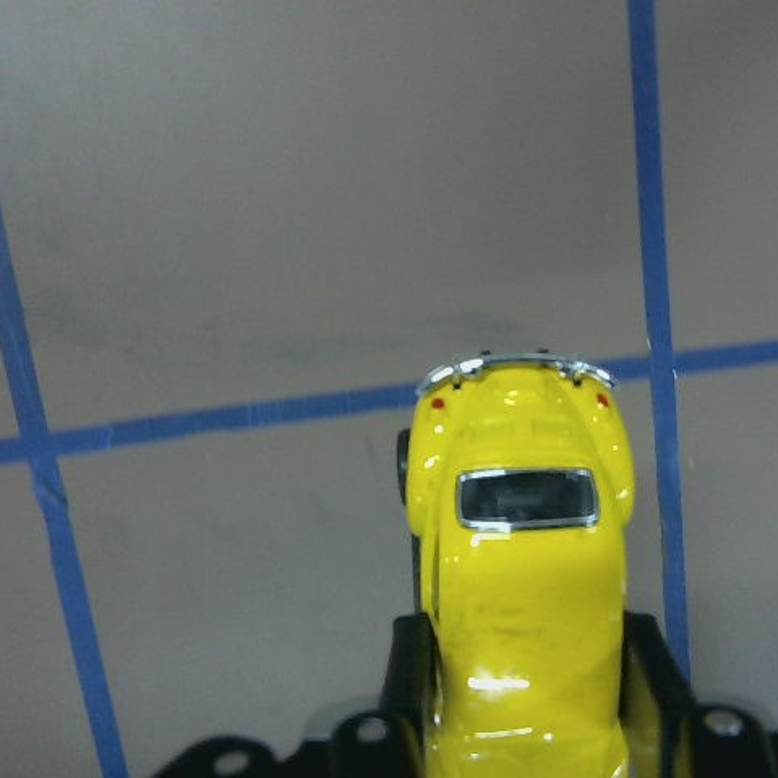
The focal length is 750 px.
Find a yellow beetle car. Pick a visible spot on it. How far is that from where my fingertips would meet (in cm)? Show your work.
Where the fingertips would meet: at (523, 660), depth ~ 16.0 cm
Yellow beetle car: at (517, 470), depth ~ 14.5 cm
Ahead = object depth - fingertip depth = 14.5 - 16.0 = -1.5 cm
Right of the fingertips ~ -0.2 cm
Down from the fingertips ~ -4.2 cm
Total distance = sqrt(ahead**2 + right**2 + down**2) = sqrt((-1.5)**2 + (-0.2)**2 + (-4.2)**2) = 4.5 cm
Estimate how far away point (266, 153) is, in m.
0.29
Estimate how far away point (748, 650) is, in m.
0.36
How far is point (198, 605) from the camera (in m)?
0.32
